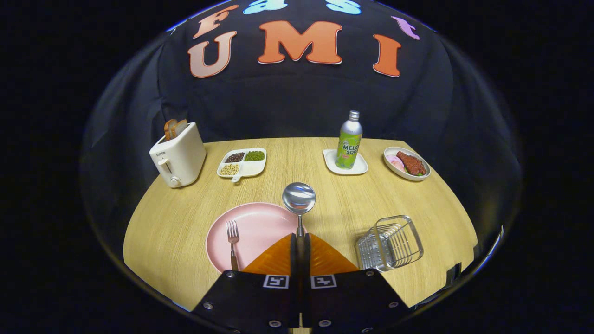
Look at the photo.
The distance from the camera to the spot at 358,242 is 245 mm.
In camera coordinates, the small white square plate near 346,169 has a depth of 444 mm.
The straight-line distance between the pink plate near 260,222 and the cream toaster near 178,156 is 305 mm.
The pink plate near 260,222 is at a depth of 295 mm.
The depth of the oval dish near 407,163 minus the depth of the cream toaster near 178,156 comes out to 124 mm.
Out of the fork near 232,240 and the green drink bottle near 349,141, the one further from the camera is the green drink bottle.
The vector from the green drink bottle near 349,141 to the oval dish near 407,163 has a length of 260 mm.
